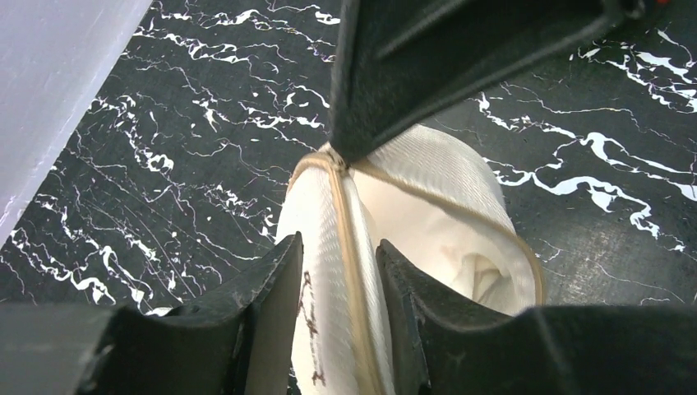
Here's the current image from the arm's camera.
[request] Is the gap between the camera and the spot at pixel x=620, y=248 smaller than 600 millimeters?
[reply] Yes
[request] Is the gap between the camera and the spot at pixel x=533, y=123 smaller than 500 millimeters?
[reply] Yes
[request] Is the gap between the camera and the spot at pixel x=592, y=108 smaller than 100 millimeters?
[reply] No
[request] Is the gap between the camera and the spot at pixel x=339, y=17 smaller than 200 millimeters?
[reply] No
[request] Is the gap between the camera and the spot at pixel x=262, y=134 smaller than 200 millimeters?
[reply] No
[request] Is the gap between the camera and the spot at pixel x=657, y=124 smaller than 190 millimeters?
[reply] No
